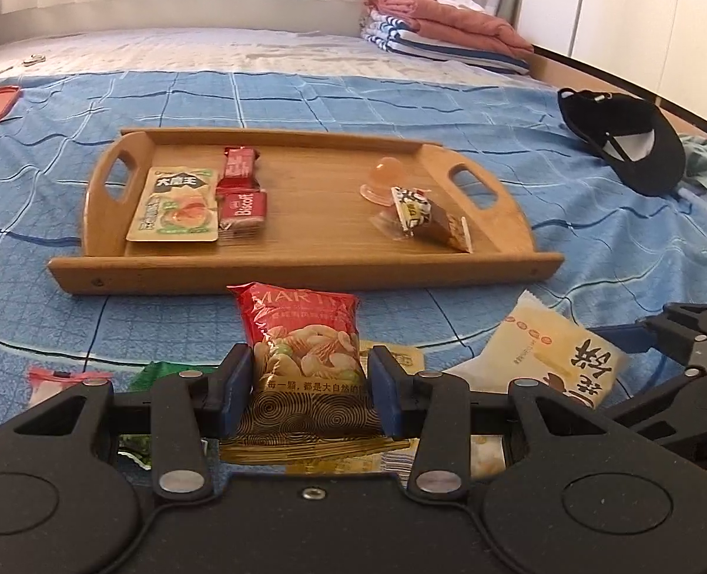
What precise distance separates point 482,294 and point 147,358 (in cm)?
23.3

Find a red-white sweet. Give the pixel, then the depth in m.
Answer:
(52, 378), 0.179 m

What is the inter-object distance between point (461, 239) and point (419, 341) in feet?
0.40

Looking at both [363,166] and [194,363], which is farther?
[363,166]

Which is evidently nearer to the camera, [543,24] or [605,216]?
[605,216]

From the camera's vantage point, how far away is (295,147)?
47.0 cm

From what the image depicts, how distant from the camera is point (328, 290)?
11.47 inches

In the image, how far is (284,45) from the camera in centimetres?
117.3

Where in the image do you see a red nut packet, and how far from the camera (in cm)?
[298,325], 16.0 cm

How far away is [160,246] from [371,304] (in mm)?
153

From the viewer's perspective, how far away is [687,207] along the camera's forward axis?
0.56m

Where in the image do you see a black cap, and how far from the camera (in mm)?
(627, 149), 741 mm

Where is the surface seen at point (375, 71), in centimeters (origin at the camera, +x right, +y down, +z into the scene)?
(6.3, -52.9, 99.4)

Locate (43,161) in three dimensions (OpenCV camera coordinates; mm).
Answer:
(-325, -127, 364)

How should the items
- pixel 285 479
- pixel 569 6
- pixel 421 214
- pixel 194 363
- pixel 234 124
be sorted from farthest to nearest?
pixel 569 6 > pixel 234 124 > pixel 421 214 > pixel 194 363 > pixel 285 479

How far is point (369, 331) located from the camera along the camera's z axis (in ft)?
0.89

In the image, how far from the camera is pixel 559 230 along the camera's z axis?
0.42 metres

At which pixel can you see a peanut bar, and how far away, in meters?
(428, 219), 0.343 meters

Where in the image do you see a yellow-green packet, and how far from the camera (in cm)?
(175,208), 32.0 cm

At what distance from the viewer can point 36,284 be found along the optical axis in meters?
0.23

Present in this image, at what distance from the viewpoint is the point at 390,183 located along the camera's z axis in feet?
1.29

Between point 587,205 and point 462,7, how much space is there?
3.921ft

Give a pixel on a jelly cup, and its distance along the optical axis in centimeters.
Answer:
(384, 175), 39.1 centimeters
